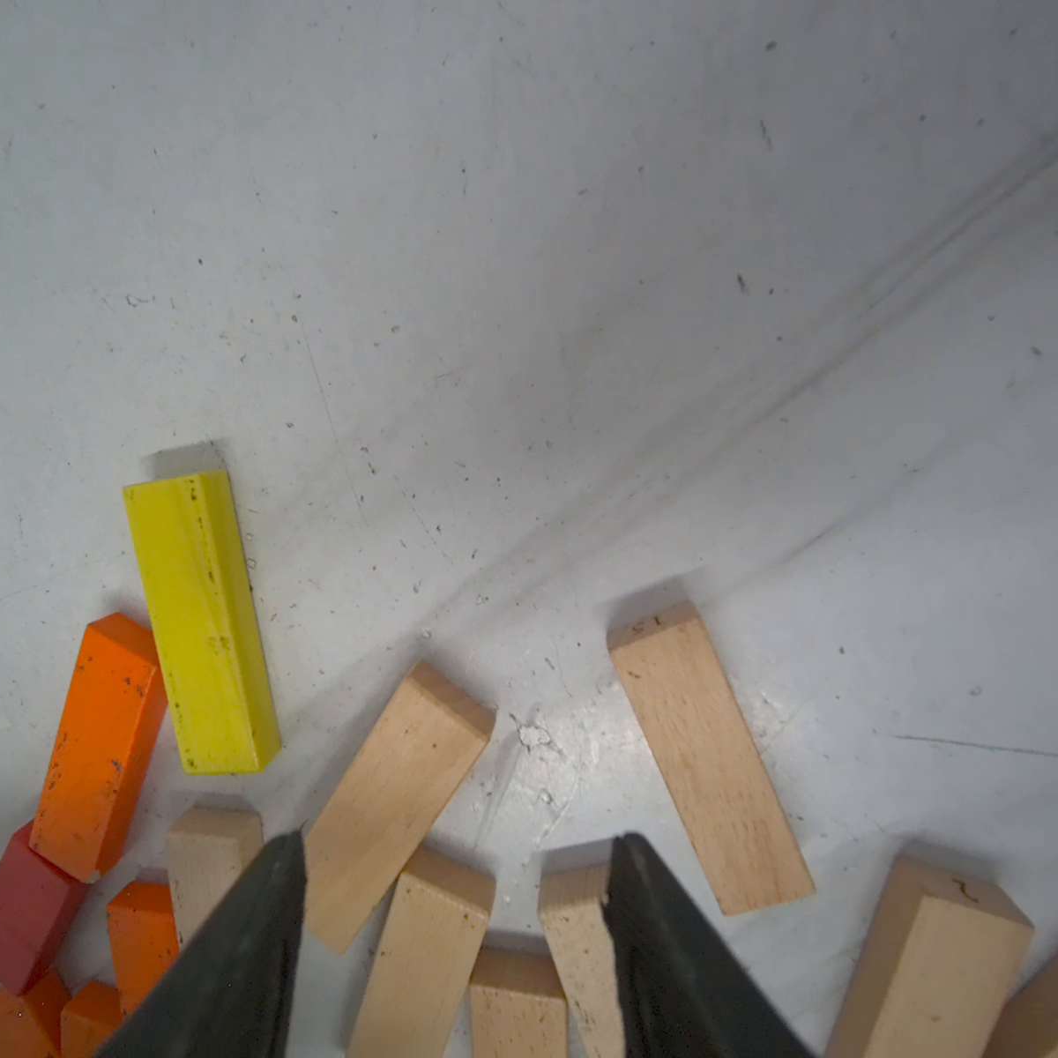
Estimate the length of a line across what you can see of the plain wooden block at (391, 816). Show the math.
Physical size ≈ 2.9 cm
Edge pixels: (340, 781), (424, 838)
Size in pixels = √((424 − 340)² + (838 − 781)²) = 102 px
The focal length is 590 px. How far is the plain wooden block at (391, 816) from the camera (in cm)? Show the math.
Depth = focal length × physical size / size in pixels = 590 × 2.9 / 102 = 16.8 cm
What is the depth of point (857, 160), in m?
0.138
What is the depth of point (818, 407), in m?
0.148
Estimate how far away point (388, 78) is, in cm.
16.0
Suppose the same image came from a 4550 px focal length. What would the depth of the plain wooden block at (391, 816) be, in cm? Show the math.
Depth = focal length × physical size / size in pixels = 4550 × 2.9 / 102 = 129.4 cm
